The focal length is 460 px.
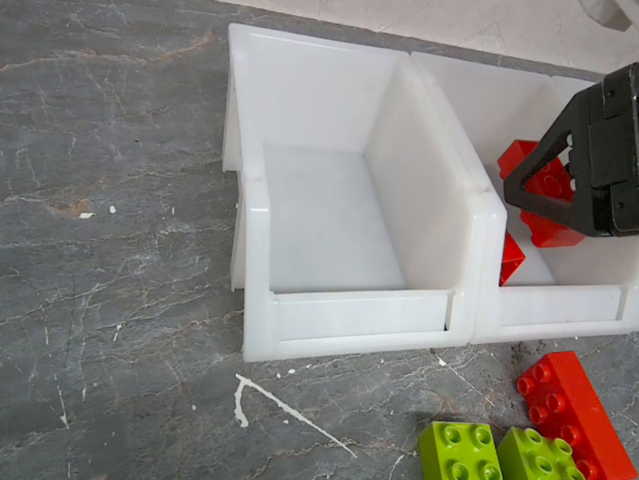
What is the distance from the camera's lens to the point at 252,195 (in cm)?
19.8

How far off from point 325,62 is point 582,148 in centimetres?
15.9

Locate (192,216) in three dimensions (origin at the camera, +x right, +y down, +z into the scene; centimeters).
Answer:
(-7.7, -1.3, 28.5)

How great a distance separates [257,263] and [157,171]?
0.140 meters

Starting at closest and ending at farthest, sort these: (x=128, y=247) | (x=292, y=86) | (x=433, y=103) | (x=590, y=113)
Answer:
(x=590, y=113) → (x=128, y=247) → (x=433, y=103) → (x=292, y=86)

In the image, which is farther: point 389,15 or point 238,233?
point 389,15

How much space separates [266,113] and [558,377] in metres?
0.234

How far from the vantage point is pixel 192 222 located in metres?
0.282

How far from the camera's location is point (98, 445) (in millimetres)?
195

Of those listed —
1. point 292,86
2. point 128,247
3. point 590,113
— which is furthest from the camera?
point 292,86

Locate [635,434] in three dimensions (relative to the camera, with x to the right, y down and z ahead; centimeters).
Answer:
(19.0, 10.9, 26.1)

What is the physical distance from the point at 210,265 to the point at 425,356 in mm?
134

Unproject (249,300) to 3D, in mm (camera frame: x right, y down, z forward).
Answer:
(-30, 25, 200)

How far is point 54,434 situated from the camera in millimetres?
194

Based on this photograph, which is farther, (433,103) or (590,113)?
(433,103)

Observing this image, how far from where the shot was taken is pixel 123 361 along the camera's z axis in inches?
8.68

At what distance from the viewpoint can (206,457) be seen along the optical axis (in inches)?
7.93

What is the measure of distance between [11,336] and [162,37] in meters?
0.269

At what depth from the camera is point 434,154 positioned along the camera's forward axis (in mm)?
263

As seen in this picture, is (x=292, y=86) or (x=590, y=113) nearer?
(x=590, y=113)

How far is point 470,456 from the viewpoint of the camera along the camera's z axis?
0.209 metres

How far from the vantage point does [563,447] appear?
0.722 feet

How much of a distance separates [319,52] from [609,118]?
0.168 metres
